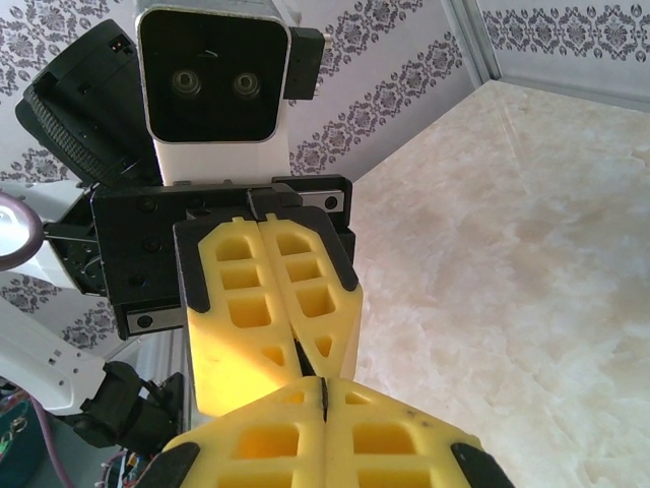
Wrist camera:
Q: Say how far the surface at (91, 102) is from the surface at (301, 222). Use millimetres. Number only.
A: 131
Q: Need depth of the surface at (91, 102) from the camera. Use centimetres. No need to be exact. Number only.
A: 19
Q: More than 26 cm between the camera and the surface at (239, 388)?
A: no
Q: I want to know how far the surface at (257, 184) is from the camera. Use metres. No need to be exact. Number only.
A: 0.16
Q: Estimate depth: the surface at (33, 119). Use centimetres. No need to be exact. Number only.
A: 20
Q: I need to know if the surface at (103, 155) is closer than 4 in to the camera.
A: no
